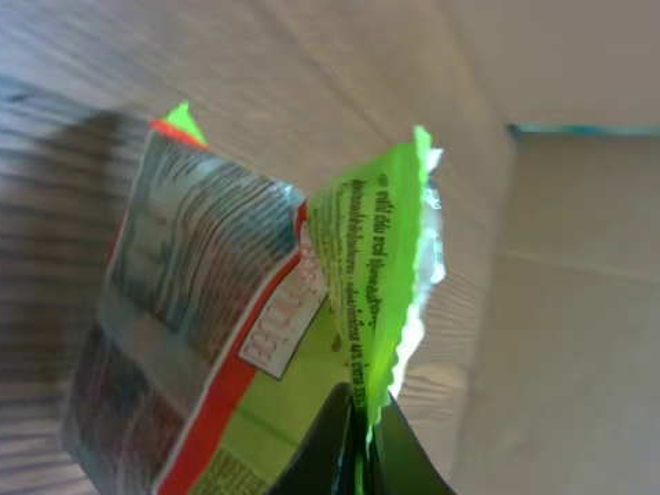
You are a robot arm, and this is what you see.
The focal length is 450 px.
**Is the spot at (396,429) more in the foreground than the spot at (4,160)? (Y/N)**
Y.

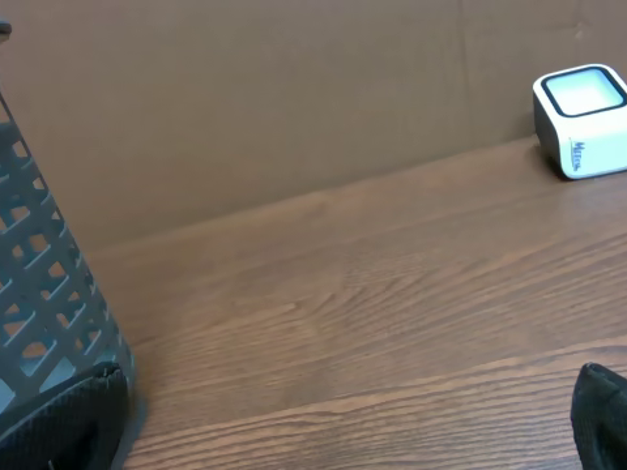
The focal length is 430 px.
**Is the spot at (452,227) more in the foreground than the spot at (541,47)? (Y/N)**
Y.

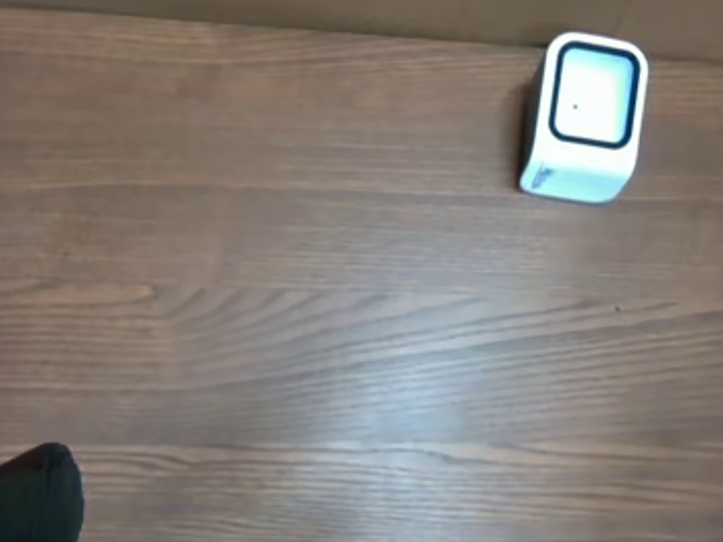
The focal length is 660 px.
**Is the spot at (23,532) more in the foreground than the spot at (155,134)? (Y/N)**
Y.

